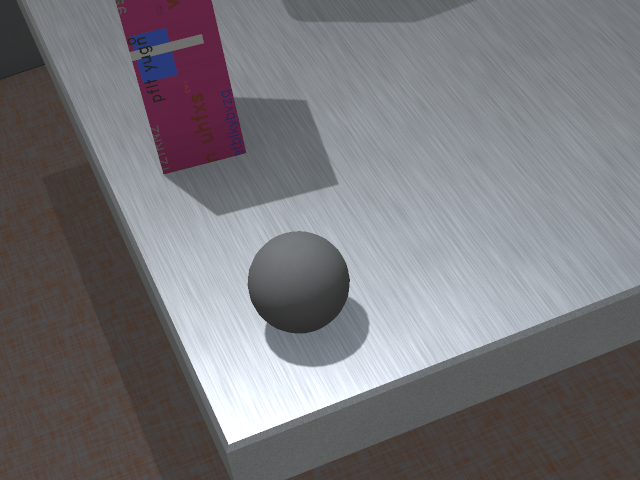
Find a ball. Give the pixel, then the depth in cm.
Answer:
(298, 282), 57.7 cm

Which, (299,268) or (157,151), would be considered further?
(157,151)

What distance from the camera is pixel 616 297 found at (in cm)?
59.5

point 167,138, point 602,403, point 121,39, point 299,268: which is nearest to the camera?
point 299,268

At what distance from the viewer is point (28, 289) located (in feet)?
6.324

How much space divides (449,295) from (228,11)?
0.815ft

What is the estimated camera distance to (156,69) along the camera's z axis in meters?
0.657

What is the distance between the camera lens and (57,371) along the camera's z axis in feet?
5.937

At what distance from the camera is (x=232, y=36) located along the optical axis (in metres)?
0.770

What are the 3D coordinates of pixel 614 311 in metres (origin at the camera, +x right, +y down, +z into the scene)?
(0.115, 0.028, 0.597)

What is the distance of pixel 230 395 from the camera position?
1.918 feet

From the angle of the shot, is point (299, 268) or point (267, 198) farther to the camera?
point (267, 198)

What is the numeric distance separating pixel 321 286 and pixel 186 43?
13.7cm

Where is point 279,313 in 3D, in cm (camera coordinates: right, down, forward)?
(-1.5, 2.8, 58.2)

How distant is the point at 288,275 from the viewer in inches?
22.74

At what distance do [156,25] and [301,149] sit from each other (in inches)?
3.63

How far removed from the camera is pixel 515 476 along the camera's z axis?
159.2 centimetres

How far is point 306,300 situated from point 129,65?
234 mm
